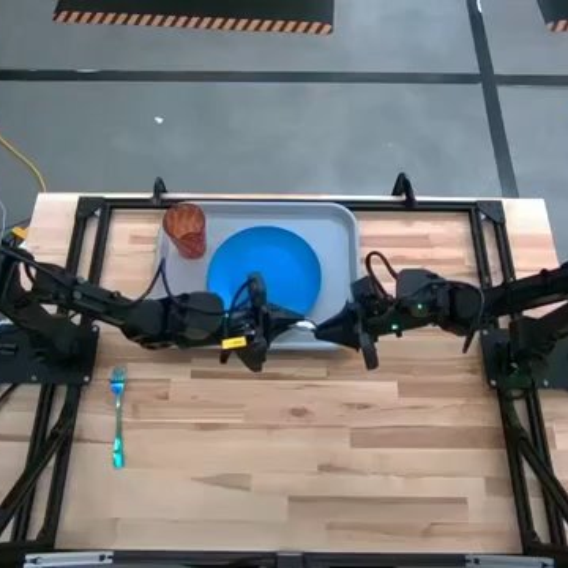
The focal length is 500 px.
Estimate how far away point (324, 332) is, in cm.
87.6
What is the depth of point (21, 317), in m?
0.787
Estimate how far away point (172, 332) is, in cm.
78.3
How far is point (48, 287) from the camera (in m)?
0.682
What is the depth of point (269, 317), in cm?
82.8
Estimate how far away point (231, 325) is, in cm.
81.7
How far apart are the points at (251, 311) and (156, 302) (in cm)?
15.5
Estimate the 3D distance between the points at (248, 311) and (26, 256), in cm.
34.4
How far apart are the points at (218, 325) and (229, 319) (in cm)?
2.1
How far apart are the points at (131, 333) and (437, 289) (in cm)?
48.0
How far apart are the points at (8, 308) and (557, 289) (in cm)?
76.7
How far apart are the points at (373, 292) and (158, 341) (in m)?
0.349
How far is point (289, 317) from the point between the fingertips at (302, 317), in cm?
3.1
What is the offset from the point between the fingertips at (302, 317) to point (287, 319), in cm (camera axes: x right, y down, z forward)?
-2.5, 0.1, -2.1
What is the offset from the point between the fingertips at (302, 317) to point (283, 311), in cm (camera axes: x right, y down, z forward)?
-3.3, -1.2, -1.2
